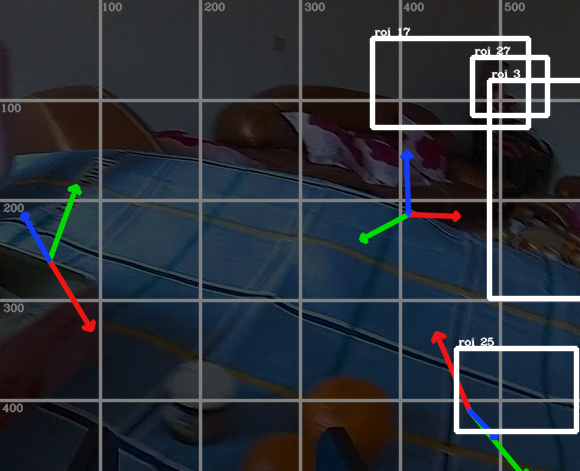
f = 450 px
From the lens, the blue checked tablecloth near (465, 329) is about 32 cm away.
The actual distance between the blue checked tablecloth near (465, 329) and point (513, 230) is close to 154 cm.
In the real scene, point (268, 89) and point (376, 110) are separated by 77 cm, point to point.
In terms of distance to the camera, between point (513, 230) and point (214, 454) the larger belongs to point (513, 230).
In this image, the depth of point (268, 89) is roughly 275 cm.
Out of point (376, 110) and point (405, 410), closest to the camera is point (405, 410).
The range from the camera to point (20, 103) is 131 cm.
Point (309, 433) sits 19 cm from the camera.
